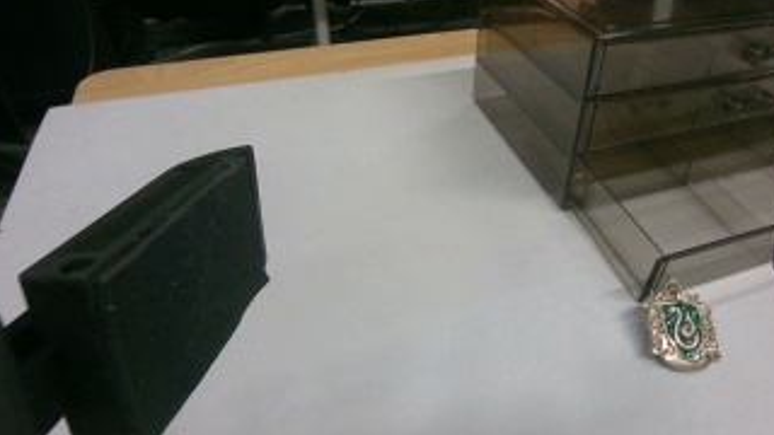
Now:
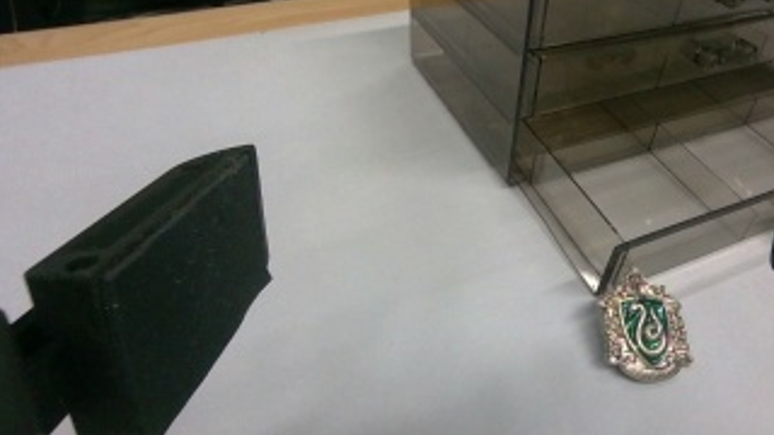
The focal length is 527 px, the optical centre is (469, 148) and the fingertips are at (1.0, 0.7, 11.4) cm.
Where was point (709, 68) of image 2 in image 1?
[737, 115]
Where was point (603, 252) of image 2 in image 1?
[646, 264]
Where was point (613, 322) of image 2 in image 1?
[654, 321]
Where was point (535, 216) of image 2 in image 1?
[586, 235]
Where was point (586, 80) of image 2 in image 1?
[628, 122]
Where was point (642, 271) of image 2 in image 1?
[678, 283]
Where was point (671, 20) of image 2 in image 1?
[704, 74]
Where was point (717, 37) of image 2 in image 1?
[744, 89]
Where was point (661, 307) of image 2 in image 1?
[695, 311]
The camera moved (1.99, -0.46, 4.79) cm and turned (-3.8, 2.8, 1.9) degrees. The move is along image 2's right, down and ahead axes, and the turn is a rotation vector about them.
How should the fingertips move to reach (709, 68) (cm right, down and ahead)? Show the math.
Same point in image 1: (737, 115)
Lens distortion: small
Without the rotation = (737, 115) rotated by (3.8, -2.8, -1.9) degrees = (705, 73)
Parallax in y = 73 - 68 = 5 px, too small to triangulate
Depth by eye ≈ 26.2 cm
Right of the camera = (x - centre x) * depth / focal length = (709 - 469) * 26.2 / 527 = 11.9 cm
Down from the camera = (y - centre y) * depth / focal length = (68 - 148) * 26.2 / 527 = -4.0 cm
From the fingertips = (right, down, depth) - fingertips = (11.9, -4.0, 26.2) - (1.0, 0.7, 11.4) = (10.9, -4.7, 14.8) cm
Between the fingers? no
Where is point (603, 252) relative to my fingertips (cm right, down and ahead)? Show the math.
Same point in image 1: (646, 264)
Lens distortion: small
Without the rotation = (646, 264) rotated by (3.8, -2.8, -1.9) degrees = (619, 221)
Parallax in y = 221 - 252 = -31 px
Pixels from centre = 221 - 148 = 73 px
Depth = (focal length * move down - pixels from centre * move ahead) / parallax = (527 * (-0.46) - 73 * 4.79) / (-31) = (-242.42 - 349.67) / (-31) = -592.09 / (-31) = 19.1 cm
Right of the camera = (x - centre x) * depth / focal length = (603 - 469) * 19.1 / 527 = 4.9 cm
Down from the camera = (y - centre y) * depth / focal length = (252 - 148) * 19.1 / 527 = 3.8 cm
From the fingertips = (right, down, depth) - fingertips = (4.9, 3.8, 19.1) - (1.0, 0.7, 11.4) = (3.9, 3.1, 7.7) cm
Between the fingers? no
